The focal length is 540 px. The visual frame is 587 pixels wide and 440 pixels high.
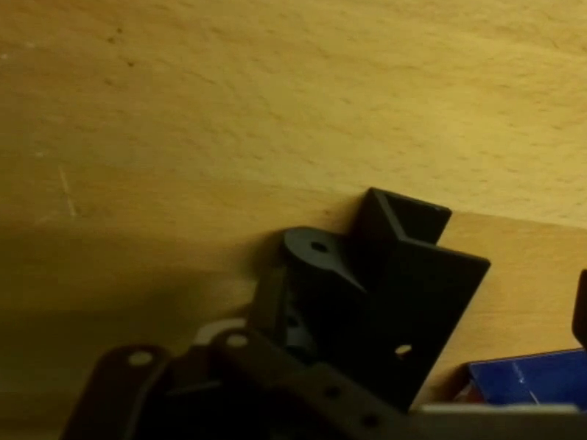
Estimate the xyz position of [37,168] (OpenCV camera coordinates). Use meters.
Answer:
(-0.075, -0.015, 0.165)

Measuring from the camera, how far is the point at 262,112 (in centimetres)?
16.3

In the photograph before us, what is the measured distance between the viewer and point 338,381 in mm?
94

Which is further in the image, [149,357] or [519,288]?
[519,288]

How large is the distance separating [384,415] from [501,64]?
12.1 centimetres

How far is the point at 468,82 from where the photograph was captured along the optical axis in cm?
16.4

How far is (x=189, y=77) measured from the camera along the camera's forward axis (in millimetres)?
156

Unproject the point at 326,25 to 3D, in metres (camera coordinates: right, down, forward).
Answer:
(0.010, -0.055, 0.152)

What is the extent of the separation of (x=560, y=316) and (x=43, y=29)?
0.689 feet

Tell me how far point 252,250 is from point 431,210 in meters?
0.06

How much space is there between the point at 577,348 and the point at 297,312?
13.6 centimetres

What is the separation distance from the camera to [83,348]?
0.20 m

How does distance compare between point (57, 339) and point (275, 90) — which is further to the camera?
point (57, 339)

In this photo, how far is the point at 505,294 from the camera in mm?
208

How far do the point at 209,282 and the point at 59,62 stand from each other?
0.274ft

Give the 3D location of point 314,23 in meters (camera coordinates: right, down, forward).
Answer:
(0.006, -0.055, 0.152)

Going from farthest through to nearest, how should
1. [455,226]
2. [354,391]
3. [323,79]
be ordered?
[455,226] → [323,79] → [354,391]

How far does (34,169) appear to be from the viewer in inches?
6.50

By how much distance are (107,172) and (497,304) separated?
0.15 meters

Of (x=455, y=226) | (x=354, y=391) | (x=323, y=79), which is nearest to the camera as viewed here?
(x=354, y=391)

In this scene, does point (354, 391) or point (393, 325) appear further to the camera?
point (393, 325)

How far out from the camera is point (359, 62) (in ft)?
0.52

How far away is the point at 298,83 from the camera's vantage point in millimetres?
160
